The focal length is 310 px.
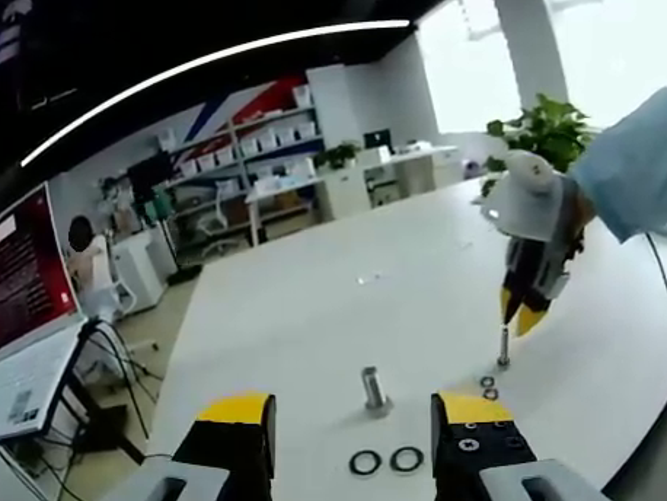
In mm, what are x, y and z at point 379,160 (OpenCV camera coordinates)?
(480, -950, 3151)

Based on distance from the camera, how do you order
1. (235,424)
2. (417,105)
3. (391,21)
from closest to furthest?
1. (235,424)
2. (391,21)
3. (417,105)

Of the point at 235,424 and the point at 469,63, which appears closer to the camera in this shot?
the point at 235,424

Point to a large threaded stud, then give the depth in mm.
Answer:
(375, 388), 323 mm

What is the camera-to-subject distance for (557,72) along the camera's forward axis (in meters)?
1.712

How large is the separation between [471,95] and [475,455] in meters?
3.884

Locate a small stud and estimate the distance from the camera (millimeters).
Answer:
[503,353], 335 millimeters

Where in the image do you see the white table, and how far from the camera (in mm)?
(299, 312), 627 mm

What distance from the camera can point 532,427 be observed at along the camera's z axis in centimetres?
23.8

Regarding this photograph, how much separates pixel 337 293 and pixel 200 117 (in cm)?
550.6

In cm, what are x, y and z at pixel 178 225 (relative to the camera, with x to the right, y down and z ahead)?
(-265.9, -44.8, 480.7)

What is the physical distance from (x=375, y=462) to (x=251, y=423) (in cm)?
26.0

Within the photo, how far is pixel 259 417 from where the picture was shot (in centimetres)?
8.7

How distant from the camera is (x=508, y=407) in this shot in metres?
0.276

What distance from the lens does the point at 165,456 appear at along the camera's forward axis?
0.312 metres

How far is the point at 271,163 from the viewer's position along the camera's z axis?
516.0 cm

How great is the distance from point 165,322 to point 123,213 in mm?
2407

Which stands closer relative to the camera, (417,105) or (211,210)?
(417,105)

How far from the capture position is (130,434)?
1369mm

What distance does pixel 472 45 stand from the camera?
2.633m
